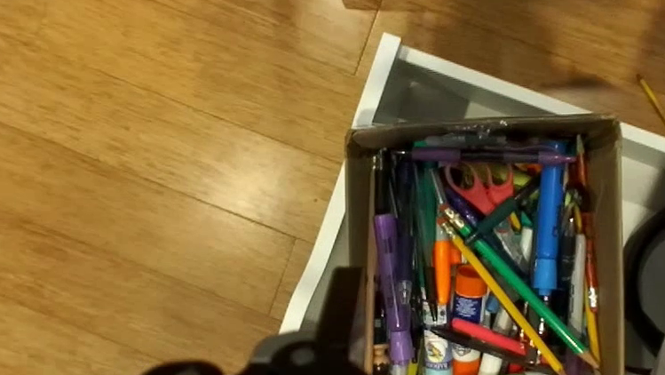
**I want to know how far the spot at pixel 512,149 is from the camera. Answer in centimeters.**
Roughly 48.7 centimeters from the viewpoint.

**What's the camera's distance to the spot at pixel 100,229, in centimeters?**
The spot at pixel 100,229 sits about 112.9 centimeters away.

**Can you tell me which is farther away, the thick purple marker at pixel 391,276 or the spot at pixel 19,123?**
the spot at pixel 19,123

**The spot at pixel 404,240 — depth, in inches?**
Maybe 19.6 inches.

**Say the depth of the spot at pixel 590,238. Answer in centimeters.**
Somewhere near 49.2 centimeters.

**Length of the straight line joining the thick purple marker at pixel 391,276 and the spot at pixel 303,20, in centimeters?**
I get 65.7 centimeters.

